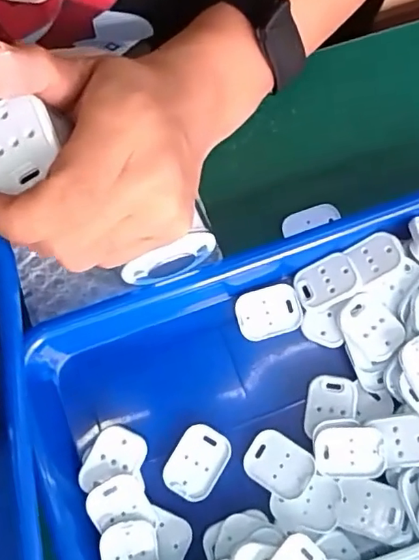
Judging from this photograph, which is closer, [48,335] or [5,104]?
[5,104]

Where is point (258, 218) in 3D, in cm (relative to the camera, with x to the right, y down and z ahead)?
(3.3, -4.0, 35.6)

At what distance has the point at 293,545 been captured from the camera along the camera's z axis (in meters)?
0.291

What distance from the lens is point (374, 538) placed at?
296mm

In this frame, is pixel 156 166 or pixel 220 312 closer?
pixel 156 166

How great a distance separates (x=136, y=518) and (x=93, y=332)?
0.108 metres

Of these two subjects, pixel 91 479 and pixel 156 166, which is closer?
pixel 156 166

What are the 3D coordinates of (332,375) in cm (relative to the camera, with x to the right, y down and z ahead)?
(7.6, 5.9, 32.5)

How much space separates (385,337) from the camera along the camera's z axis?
0.314m

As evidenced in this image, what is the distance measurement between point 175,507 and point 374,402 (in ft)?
0.439

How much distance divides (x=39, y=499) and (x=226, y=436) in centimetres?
10.7

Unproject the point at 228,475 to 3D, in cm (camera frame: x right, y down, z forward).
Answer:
(1.1, 11.5, 31.3)

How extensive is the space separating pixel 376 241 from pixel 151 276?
140 millimetres

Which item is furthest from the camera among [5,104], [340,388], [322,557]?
[340,388]

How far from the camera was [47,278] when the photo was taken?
34.1cm

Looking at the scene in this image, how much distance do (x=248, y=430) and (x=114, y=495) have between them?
84 mm

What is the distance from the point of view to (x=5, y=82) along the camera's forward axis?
7.61 inches

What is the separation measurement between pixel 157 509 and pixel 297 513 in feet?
0.262

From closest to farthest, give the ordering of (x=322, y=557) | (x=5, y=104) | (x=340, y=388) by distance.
1. (x=5, y=104)
2. (x=322, y=557)
3. (x=340, y=388)

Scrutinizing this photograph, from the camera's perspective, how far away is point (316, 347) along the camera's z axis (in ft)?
1.086

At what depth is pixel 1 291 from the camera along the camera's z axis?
0.327m

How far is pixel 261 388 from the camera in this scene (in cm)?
32.8

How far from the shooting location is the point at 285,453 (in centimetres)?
31.3
